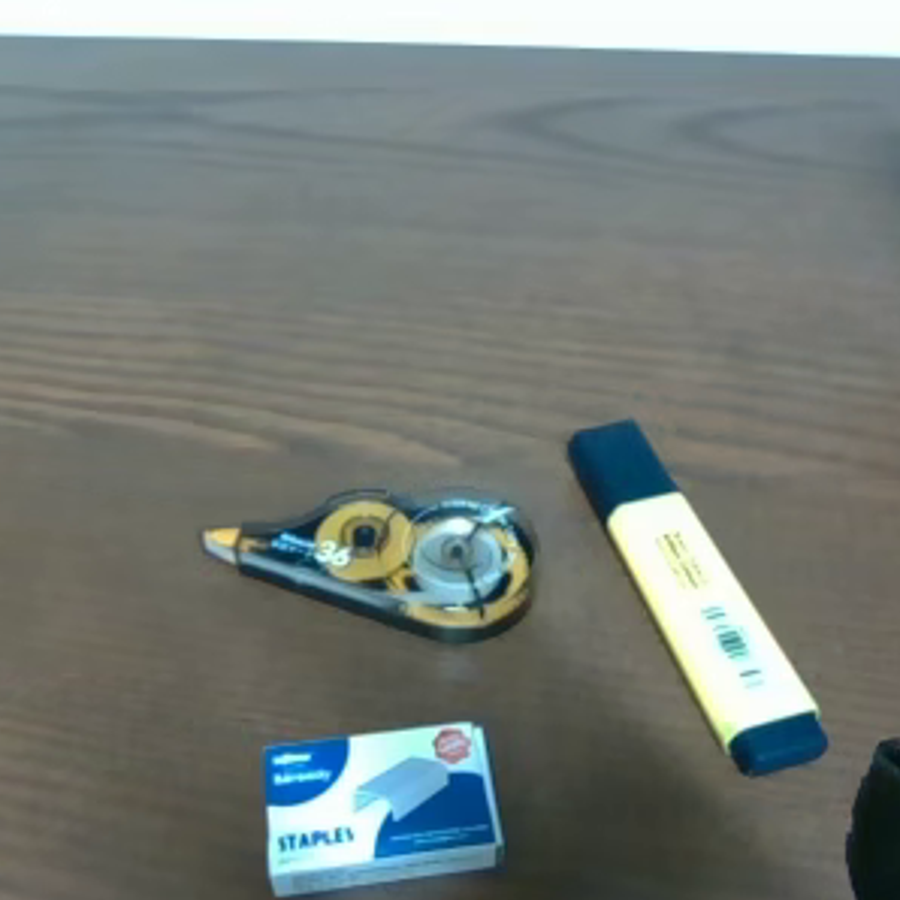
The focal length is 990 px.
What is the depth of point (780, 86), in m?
0.524
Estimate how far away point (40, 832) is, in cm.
23.7
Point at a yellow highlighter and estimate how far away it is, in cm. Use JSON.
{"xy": [759, 705], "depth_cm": 24.0}
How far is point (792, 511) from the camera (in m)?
0.304
